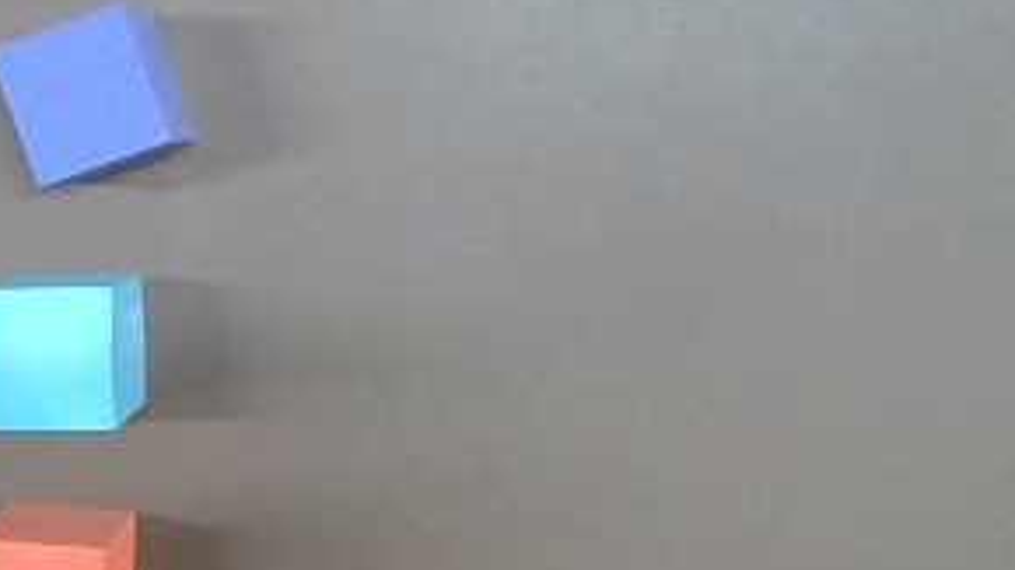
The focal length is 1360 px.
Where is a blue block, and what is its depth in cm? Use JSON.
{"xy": [89, 85], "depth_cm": 55.2}
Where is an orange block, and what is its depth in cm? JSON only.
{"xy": [50, 568], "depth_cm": 59.3}
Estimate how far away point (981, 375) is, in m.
0.605
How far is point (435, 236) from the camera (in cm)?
61.4
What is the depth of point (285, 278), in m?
0.622
